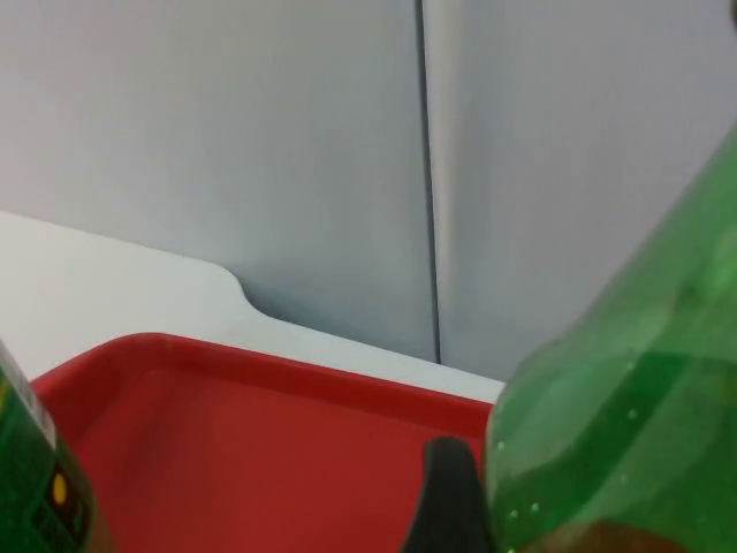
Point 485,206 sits 30.3 centimeters from the camera.
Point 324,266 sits 37.9 centimeters from the camera.
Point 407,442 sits 30.5 centimeters from the camera.
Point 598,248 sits 29.1 centimeters from the camera.
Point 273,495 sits 29.1 centimeters from the camera.
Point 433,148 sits 29.6 centimeters from the camera.
